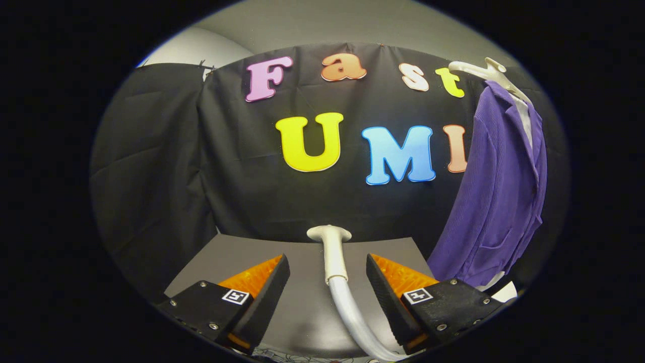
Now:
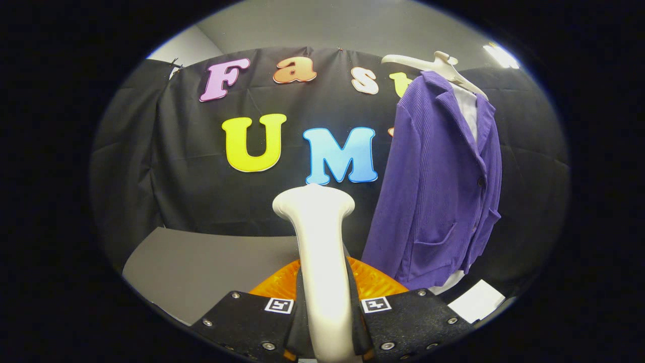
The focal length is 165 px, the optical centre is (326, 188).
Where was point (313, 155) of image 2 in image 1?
[373, 154]
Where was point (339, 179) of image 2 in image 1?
[399, 178]
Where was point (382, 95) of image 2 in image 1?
[433, 92]
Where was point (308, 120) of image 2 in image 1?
[364, 118]
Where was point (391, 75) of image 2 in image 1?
[437, 71]
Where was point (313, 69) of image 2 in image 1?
[361, 66]
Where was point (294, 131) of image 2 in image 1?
[351, 130]
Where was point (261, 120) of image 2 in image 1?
[317, 119]
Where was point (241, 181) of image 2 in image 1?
[300, 181]
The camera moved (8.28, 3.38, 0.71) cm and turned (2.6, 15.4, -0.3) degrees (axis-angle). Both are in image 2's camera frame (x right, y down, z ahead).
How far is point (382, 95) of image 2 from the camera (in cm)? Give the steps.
Match in image 1: (433, 92)
Lens distortion: too large to triangulate
Estimated depth ≈ 75.8 cm
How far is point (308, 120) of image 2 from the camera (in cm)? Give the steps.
Match in image 1: (364, 118)
Lens distortion: too large to triangulate
Estimated depth ≈ 74.2 cm
